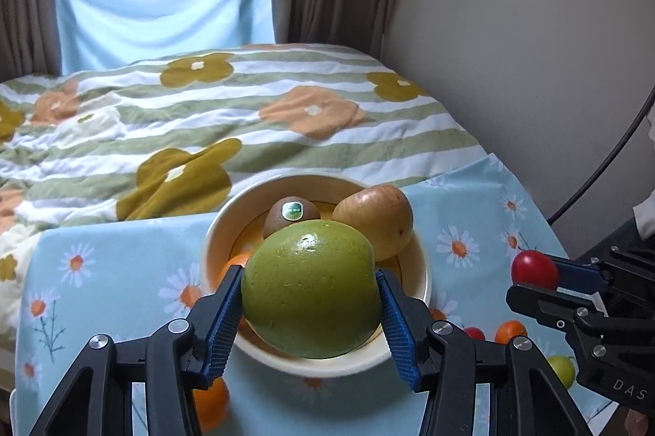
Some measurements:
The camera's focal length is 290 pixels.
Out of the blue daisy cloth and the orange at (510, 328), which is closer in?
The blue daisy cloth.
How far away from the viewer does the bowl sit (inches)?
10.2 in.
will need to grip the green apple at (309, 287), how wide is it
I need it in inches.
1.9 in.
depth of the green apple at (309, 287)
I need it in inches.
3.3 in.
